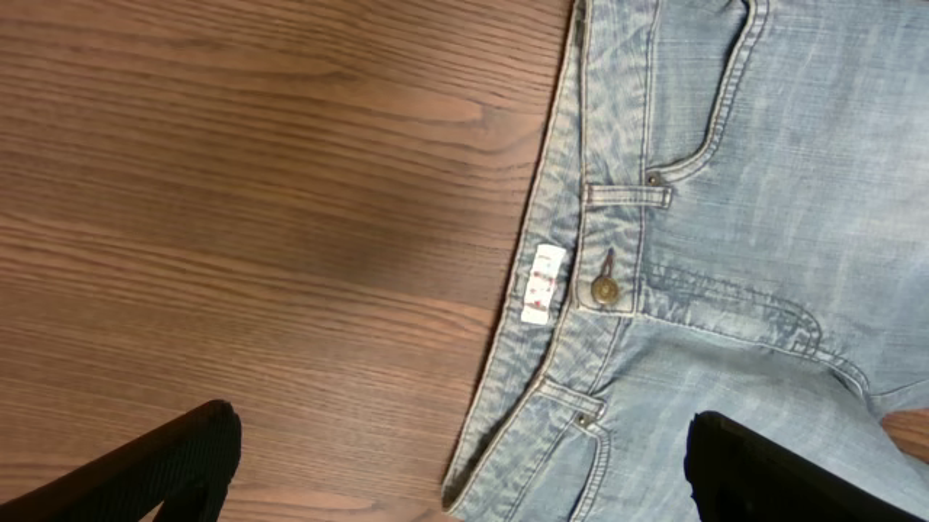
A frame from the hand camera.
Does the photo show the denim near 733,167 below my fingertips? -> no
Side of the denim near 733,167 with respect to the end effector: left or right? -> right
